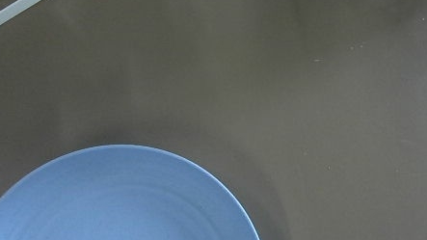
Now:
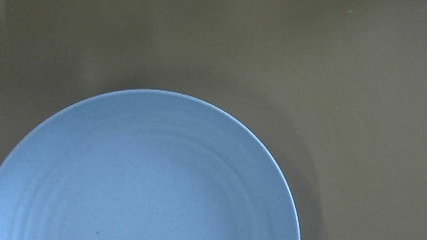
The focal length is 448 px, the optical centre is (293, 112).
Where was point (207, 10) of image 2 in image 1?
[180, 62]
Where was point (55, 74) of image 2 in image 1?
[33, 129]
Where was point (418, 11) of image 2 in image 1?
[382, 58]
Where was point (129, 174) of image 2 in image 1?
[106, 225]
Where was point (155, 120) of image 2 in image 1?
[130, 172]
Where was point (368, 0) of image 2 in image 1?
[334, 49]
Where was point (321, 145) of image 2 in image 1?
[291, 190]
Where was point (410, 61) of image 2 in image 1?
[374, 106]
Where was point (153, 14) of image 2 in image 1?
[128, 68]
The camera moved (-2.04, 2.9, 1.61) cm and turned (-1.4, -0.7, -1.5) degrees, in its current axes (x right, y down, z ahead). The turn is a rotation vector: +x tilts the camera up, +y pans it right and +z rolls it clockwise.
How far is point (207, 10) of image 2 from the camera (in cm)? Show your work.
Match in image 1: (180, 62)
Lens distortion: small
Corrected for the turn = (180, 62) rotated by (1.4, 0.7, 1.5) degrees = (187, 48)
Shift in y = 48 - 10 = 38 px
Pixels from centre = 48 - 112 = -64 px
Depth = (focal length * move down - pixels from centre * move ahead) / shift = (448 * 2.9 - (-64) * 1.61) / 38 = (1299.2 - (-103.04)) / 38 = 1402.24 / 38 = 36.9 cm
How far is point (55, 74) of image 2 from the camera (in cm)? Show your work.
Match in image 1: (33, 129)
Lens distortion: small
Corrected for the turn = (33, 129) rotated by (1.4, 0.7, 1.5) degrees = (40, 111)
Shift in y = 111 - 74 = 37 px
Pixels from centre = 111 - 112 = -1 px
Depth = (focal length * move down - pixels from centre * move ahead) / shift = (448 * 2.9 - (-1) * 1.61) / 37 = (1299.2 - (-1.61)) / 37 = 1300.81 / 37 = 35.2 cm
